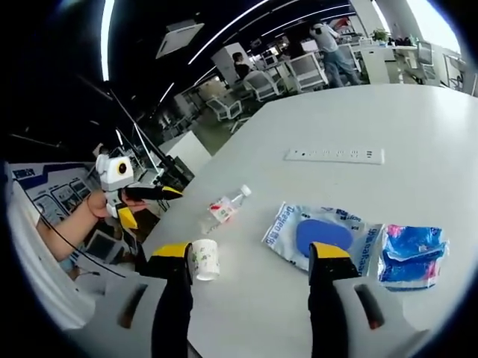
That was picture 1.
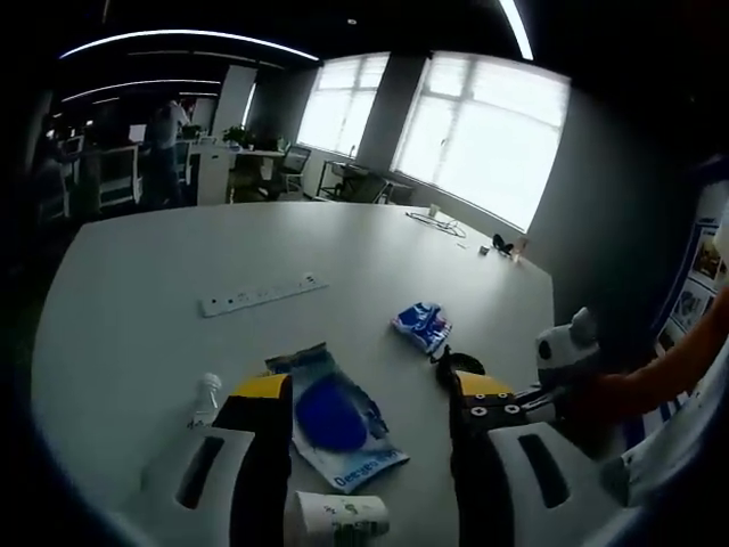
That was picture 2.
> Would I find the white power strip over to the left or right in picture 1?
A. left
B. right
B. right
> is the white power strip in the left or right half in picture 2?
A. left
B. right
A. left
